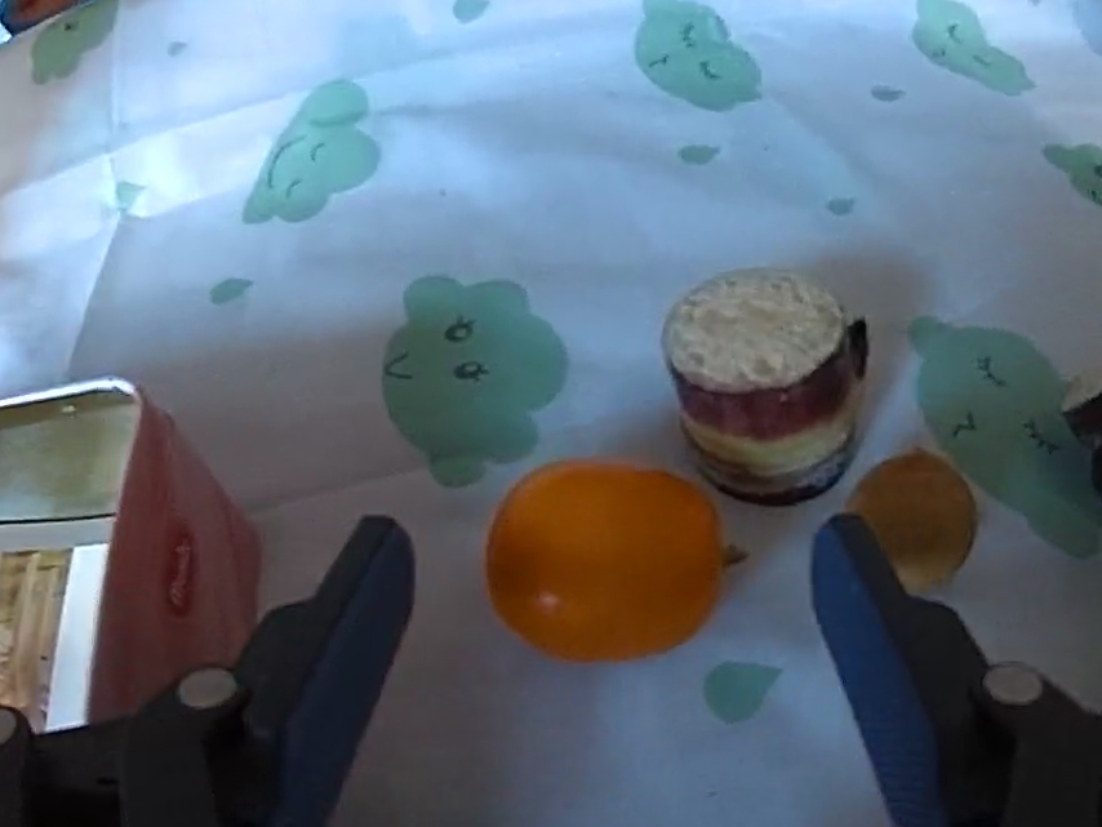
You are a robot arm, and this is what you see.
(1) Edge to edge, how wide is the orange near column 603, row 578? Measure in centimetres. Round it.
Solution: Maybe 4 centimetres.
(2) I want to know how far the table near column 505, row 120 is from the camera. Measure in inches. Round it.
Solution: I'd estimate 10 inches.
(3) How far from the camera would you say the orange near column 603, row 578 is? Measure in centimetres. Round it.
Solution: 12 centimetres, roughly.
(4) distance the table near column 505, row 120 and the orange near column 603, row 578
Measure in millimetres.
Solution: Roughly 186 millimetres.
